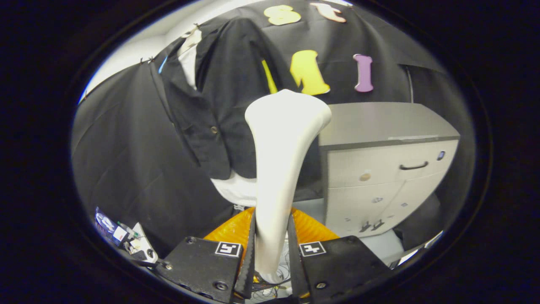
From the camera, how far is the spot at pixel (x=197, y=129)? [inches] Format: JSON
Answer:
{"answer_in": 13.5}
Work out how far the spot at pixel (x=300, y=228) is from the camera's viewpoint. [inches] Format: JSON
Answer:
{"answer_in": 3.7}
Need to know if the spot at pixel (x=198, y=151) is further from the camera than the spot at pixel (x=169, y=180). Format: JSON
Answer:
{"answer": false}
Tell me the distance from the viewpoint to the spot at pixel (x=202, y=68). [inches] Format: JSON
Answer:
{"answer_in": 9.1}
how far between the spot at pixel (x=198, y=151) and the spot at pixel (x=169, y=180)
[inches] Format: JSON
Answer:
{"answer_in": 29.8}
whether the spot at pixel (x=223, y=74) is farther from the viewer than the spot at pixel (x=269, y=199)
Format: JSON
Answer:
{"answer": true}
